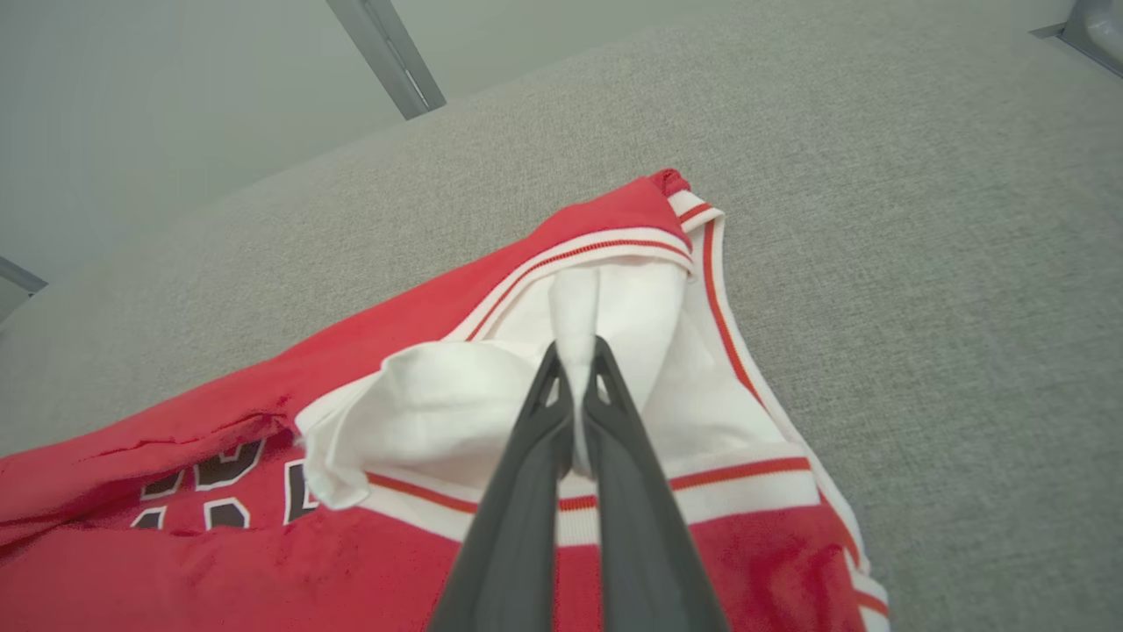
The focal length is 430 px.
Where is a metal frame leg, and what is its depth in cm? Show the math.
Pixel: (385, 57)
Endpoints: (368, 64), (410, 36)
Span in pixels = sqrt((410 - 368)**2 + (64 - 36)**2) = 50 px
Physical span ~ 7.3 cm
Distance = focal length * physical span / span in pixels = 430 * 7.3 / 50 = 62.8 cm
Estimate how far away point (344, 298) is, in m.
0.237
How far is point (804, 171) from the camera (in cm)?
19.4
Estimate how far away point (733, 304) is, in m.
0.166
